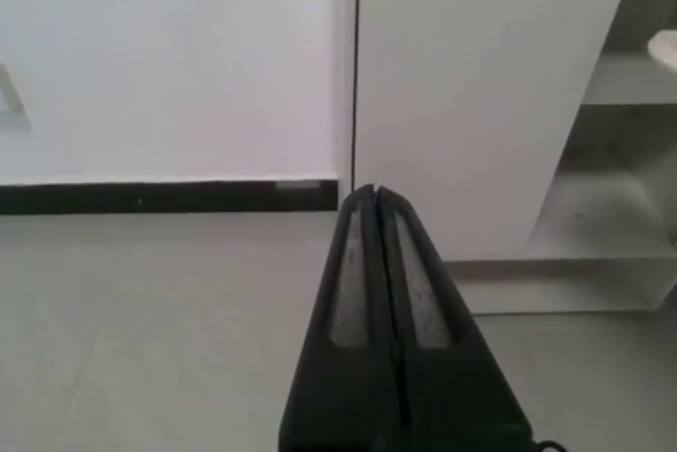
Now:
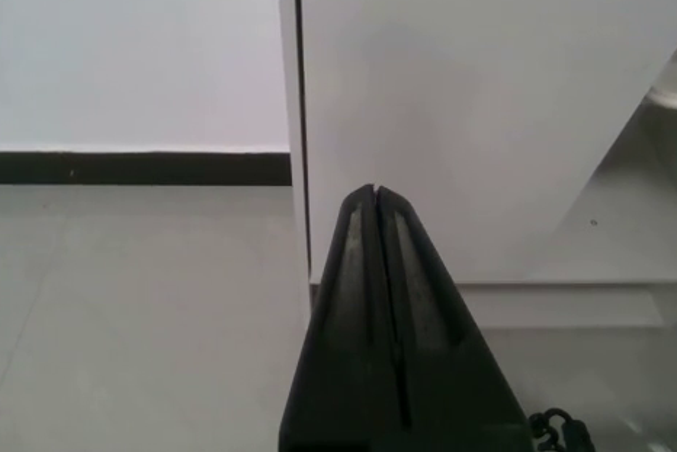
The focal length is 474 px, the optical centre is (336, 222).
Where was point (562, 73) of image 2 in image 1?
[534, 73]
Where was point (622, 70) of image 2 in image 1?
[572, 70]
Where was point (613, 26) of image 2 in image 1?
[562, 41]
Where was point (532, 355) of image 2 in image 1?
[539, 332]
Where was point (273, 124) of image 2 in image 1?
[316, 152]
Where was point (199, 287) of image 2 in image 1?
[254, 286]
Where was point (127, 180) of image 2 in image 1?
[188, 207]
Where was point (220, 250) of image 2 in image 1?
[269, 258]
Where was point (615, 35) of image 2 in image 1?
[564, 47]
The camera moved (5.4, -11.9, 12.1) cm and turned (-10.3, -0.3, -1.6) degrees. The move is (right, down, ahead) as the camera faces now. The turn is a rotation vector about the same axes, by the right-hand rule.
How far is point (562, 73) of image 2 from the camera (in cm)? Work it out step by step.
In image 1: (534, 73)
Lens distortion: small
Corrected for the turn = (534, 73) rotated by (10.3, 0.3, 1.6) degrees = (558, -22)
Shift in y = -22 − 73 = -95 px
Pixels from centre = -22 − 222 = -244 px
Depth = (focal length × move down − pixels from centre × move ahead) ÷ shift = (474 × (-11.9) − (-244) × 12.1) ÷ (-95) = (-5640.6 − (-2952.4)) ÷ (-95) = -2688.2 ÷ (-95) = 28.3 cm
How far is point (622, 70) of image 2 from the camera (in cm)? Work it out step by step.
In image 1: (572, 70)
Lens distortion: small
Corrected for the turn = (572, 70) rotated by (10.3, 0.3, 1.6) degrees = (599, -24)
Shift in y = -24 − 70 = -94 px
Pixels from centre = -24 − 222 = -246 px
Depth = (focal length × move down − pixels from centre × move ahead) ÷ shift = (474 × (-11.9) − (-246) × 12.1) ÷ (-94) = (-5640.6 − (-2976.6)) ÷ (-94) = -2664 ÷ (-94) = 28.3 cm
